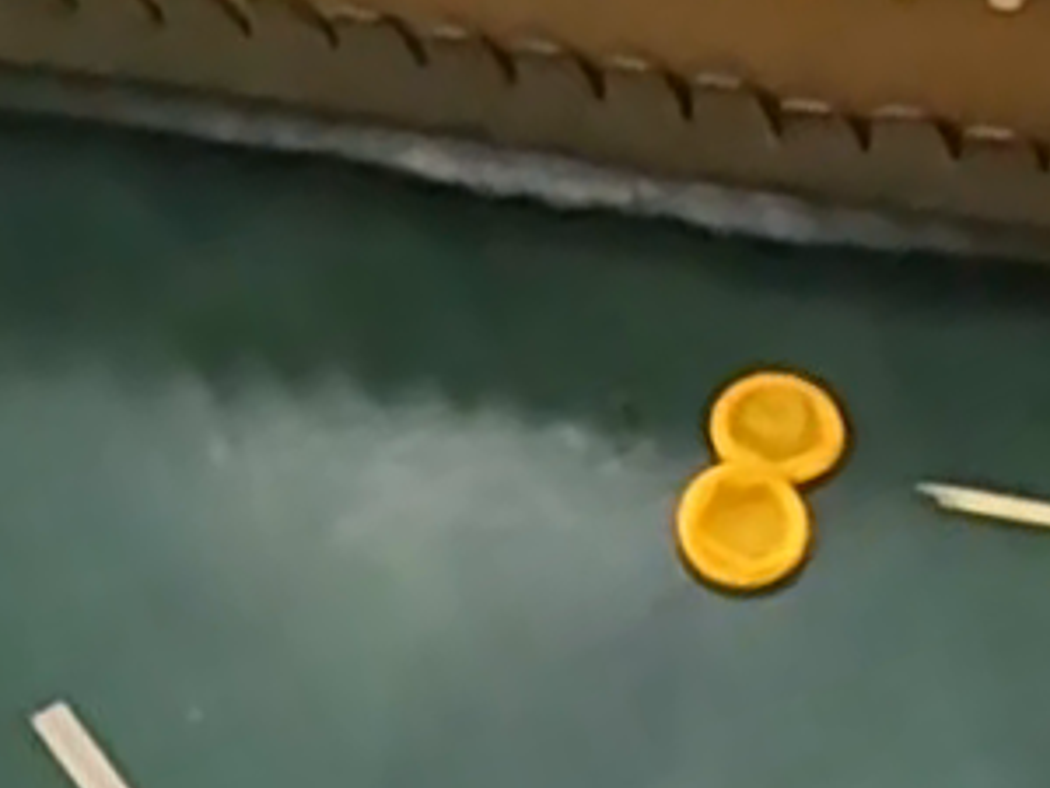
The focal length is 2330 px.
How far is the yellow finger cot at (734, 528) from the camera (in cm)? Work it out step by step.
Endpoints: (673, 528), (813, 528)
True size ≈ 2.2 cm
Apparent size = 813 - 673 = 140 px
Distance from the camera = focal length × true size / apparent size = 2330 × 2.2 / 140 = 36.6 cm
